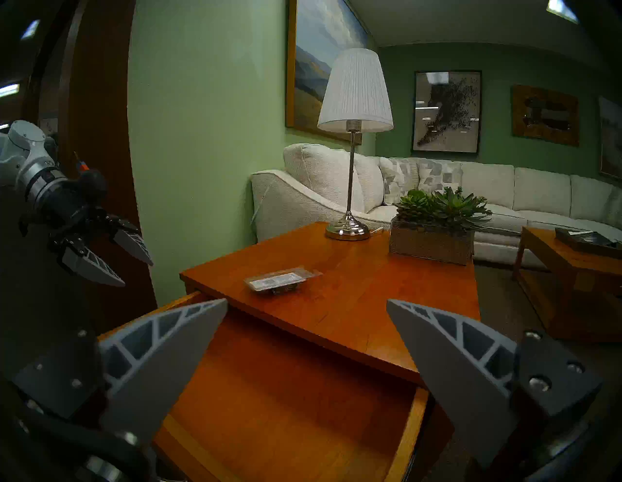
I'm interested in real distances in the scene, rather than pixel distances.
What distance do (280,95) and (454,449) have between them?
1731 millimetres

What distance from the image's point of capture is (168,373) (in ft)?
0.21

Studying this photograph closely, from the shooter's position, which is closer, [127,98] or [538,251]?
[127,98]

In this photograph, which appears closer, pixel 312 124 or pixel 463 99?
pixel 312 124

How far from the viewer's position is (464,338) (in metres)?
0.07

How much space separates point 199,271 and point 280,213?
2.046 ft

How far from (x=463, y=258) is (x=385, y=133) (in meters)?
2.99

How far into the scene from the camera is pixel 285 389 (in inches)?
13.58

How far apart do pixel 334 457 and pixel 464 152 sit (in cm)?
333.9

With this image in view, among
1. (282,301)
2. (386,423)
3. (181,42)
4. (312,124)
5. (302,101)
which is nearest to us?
(386,423)

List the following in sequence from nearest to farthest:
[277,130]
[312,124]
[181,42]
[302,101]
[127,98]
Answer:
[127,98], [181,42], [277,130], [302,101], [312,124]

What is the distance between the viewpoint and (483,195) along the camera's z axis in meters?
2.29

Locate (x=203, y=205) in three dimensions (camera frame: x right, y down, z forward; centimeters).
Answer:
(-42.7, -13.7, 95.0)

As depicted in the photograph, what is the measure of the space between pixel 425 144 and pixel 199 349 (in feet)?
11.17

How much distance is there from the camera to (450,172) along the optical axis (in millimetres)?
2348

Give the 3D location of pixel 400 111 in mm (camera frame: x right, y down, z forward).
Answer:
(1214, -1658, 2893)

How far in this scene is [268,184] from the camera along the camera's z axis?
1102 mm

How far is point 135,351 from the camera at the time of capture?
6.4 centimetres

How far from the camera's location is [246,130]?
108.1 centimetres

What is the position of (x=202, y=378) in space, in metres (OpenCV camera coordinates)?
(-0.170, 0.227, 0.357)

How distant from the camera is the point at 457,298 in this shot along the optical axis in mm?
402

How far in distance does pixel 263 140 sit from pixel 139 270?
2.753 ft

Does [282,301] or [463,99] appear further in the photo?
[463,99]
